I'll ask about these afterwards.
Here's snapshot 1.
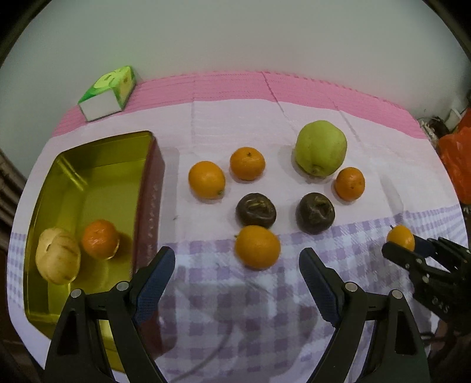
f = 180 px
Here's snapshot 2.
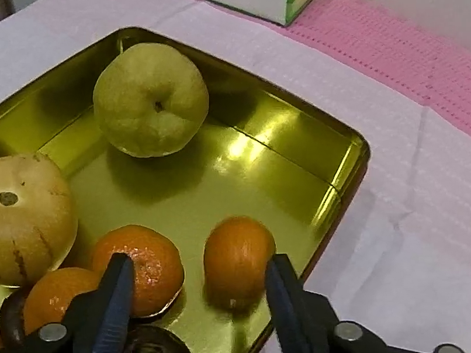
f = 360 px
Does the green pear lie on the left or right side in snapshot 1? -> right
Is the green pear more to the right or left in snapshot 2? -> left
